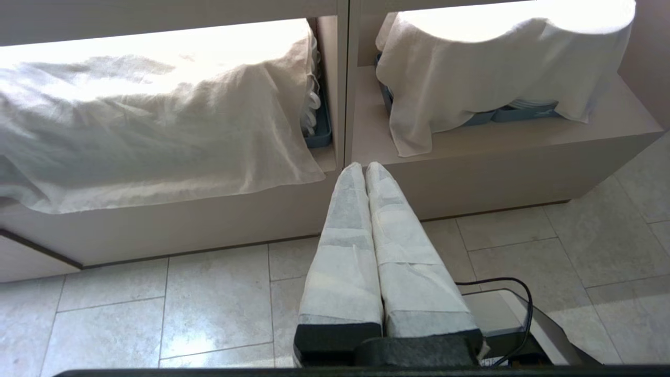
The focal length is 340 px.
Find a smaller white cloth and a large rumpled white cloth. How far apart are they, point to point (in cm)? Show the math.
Smaller white cloth: pixel (470, 67), depth: about 71.9 cm
Large rumpled white cloth: pixel (151, 131), depth: about 72.2 cm
Difference in the image plane: about 69.0 cm
Depth difference = 72.2 - 71.9 = 0.3 cm
Total distance = sqrt(difference in the image plane^2 + depth difference^2) = sqrt(69.0^2 + 0.3^2) = 69.0 cm
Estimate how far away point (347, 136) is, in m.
0.712
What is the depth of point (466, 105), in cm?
79.7
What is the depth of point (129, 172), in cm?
77.6
